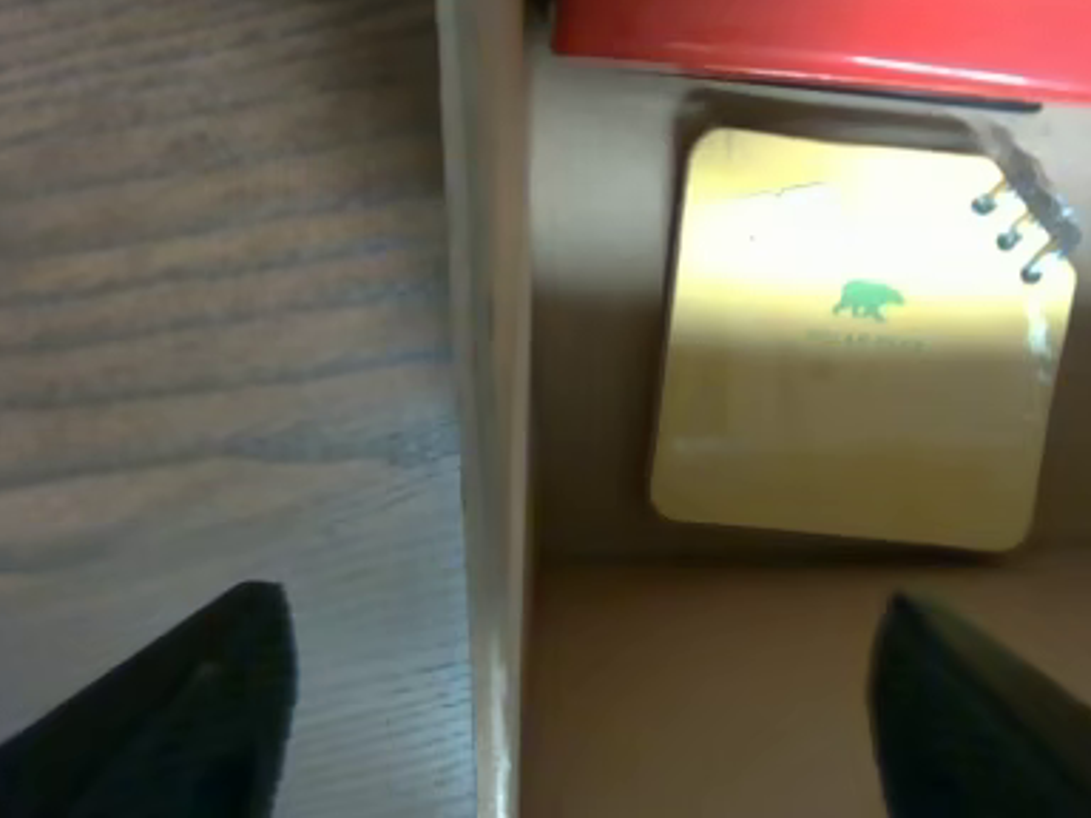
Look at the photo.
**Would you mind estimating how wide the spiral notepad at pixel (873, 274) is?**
About 8.1cm, judging by the image.

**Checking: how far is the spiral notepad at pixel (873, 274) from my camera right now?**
It's 18.9cm away.

